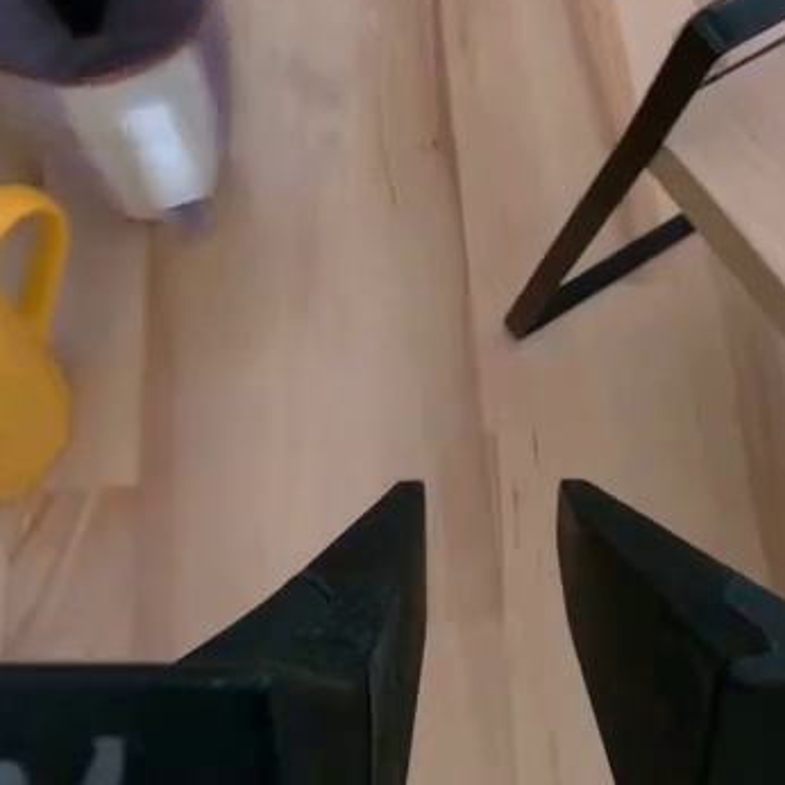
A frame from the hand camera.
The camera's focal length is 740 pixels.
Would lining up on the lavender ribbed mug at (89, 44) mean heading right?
no
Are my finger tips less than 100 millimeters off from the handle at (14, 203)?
no
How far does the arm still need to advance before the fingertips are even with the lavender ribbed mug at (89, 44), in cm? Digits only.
18.9
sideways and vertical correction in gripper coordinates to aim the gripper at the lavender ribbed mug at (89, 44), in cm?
left by 13.2 / up by 7.7
